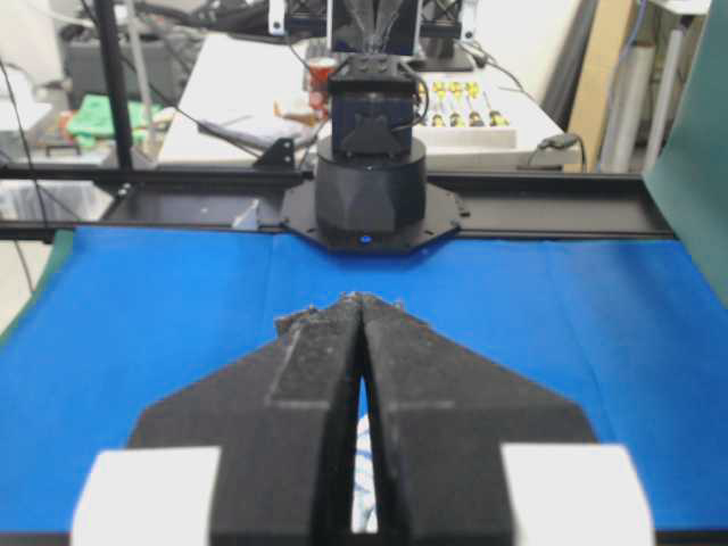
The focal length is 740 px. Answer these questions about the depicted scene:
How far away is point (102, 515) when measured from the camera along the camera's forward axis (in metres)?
0.081

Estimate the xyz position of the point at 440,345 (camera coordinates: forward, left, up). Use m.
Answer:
(0.123, -0.014, -0.010)

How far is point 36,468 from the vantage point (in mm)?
487

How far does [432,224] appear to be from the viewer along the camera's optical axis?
785 mm

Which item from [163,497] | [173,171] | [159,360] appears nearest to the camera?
[163,497]

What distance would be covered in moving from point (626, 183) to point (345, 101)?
42.7cm

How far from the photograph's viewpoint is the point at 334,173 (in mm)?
741

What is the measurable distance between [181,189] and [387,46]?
1.197 ft

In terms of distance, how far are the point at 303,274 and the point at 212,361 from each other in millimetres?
601

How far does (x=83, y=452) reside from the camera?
7.8cm

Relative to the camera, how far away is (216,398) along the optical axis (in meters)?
0.091

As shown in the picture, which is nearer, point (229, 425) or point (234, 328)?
point (229, 425)

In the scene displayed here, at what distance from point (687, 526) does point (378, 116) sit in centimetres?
66.8

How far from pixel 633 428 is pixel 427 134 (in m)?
1.129

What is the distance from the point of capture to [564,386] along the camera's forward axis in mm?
97

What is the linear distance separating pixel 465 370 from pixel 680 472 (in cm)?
3.3

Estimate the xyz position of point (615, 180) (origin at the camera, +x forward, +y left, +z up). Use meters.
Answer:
(0.943, -0.327, 0.132)

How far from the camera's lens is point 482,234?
0.801 metres

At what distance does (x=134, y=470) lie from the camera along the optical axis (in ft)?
0.254

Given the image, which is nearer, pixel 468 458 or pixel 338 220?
pixel 468 458

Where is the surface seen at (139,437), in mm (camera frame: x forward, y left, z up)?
(80, 24, -17)

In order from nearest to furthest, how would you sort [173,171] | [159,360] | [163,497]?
[163,497] < [159,360] < [173,171]

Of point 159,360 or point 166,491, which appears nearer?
point 166,491
